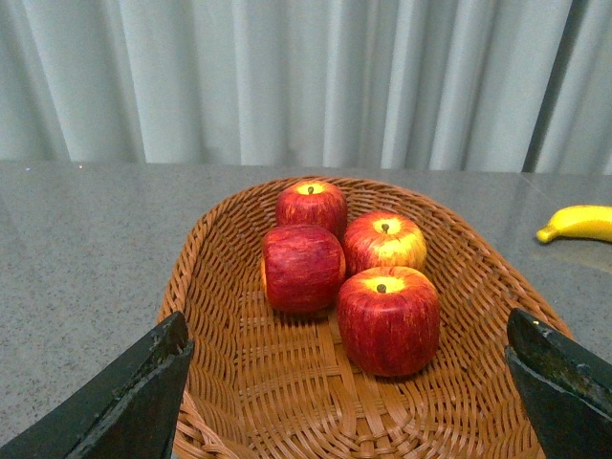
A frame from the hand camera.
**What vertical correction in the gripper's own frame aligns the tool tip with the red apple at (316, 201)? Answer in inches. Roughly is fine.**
down 3 inches

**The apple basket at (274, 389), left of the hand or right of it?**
left

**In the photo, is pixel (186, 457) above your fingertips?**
no

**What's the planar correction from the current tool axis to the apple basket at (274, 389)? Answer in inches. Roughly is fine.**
left 1 inch, then down 5 inches

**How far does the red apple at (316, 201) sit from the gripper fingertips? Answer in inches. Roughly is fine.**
10 inches

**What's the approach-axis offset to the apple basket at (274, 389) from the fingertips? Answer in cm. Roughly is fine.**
9 centimeters

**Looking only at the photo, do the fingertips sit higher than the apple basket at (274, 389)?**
yes

